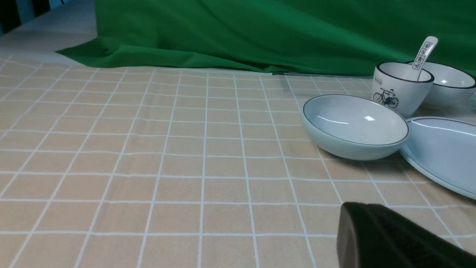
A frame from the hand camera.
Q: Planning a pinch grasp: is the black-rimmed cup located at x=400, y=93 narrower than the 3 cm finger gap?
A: no
